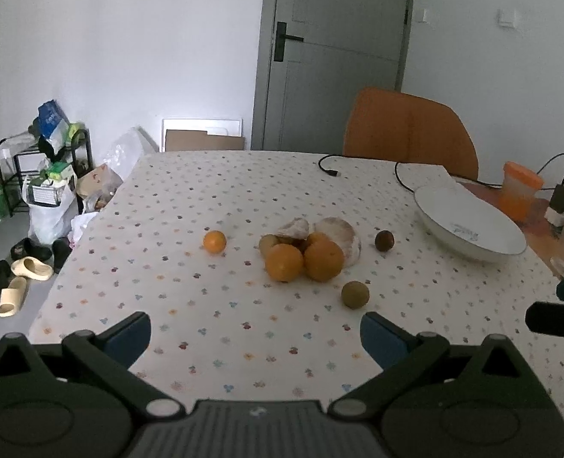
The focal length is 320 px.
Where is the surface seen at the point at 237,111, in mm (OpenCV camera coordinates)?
(-243, -667, 1710)

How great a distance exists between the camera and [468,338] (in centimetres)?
26.8

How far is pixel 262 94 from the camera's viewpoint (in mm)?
1662

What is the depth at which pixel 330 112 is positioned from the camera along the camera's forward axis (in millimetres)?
1772

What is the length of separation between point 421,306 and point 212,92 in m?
1.653

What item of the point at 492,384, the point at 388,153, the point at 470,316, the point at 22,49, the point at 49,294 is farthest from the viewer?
the point at 22,49

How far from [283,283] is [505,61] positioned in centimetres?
131.2

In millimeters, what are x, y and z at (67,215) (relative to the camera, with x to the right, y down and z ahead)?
(-1119, -79, 1394)

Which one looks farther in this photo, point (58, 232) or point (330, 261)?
point (58, 232)

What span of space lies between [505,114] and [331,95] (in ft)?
3.301

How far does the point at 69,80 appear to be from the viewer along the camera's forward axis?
4.590 ft

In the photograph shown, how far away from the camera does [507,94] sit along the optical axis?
0.943 metres

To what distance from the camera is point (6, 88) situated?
1283 mm

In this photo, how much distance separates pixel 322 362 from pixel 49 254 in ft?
5.323

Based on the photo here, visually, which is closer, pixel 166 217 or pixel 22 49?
pixel 166 217

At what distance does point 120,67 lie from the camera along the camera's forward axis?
144.5 centimetres

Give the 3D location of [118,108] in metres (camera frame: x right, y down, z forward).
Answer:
(-0.923, -0.705, 1.561)

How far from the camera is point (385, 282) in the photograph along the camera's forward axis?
13.04 inches

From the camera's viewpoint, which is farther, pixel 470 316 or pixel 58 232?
pixel 58 232

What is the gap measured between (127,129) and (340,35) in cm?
133.1

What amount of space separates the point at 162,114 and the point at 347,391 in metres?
1.772

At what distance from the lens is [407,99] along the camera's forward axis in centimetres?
87.0

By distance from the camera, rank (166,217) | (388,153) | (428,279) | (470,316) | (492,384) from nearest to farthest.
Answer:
1. (492,384)
2. (470,316)
3. (428,279)
4. (166,217)
5. (388,153)
